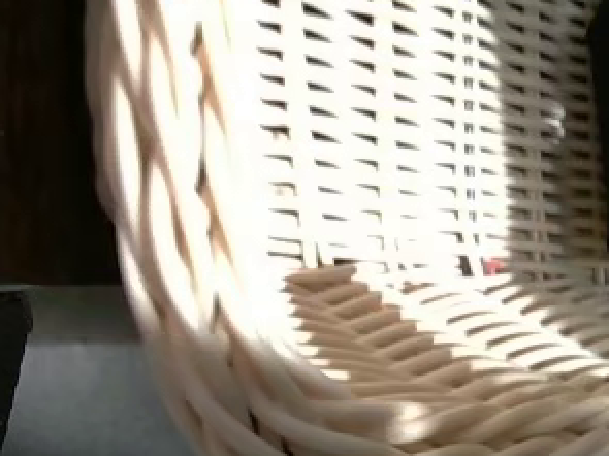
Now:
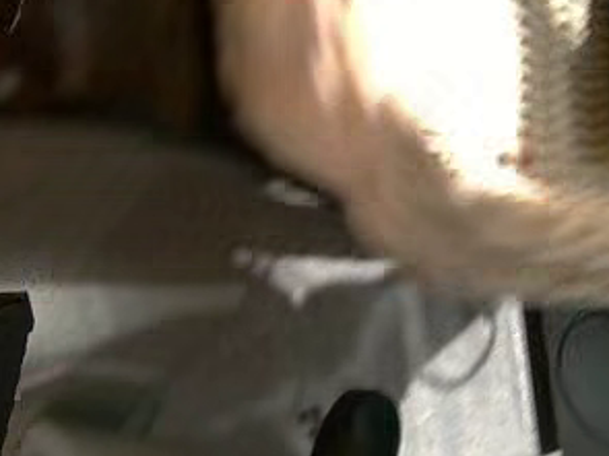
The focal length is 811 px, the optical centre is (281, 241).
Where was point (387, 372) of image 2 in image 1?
hidden
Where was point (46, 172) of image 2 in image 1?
hidden
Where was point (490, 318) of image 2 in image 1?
hidden
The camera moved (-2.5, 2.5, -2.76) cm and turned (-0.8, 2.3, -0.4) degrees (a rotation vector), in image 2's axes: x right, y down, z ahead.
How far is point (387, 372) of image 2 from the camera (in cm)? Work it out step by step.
Same point in image 1: hidden, so can't triangulate
Depth by eye ≈ 63.4 cm
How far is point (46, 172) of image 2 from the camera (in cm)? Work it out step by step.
Same point in image 1: hidden, so can't triangulate
Depth by eye ≈ 51.4 cm
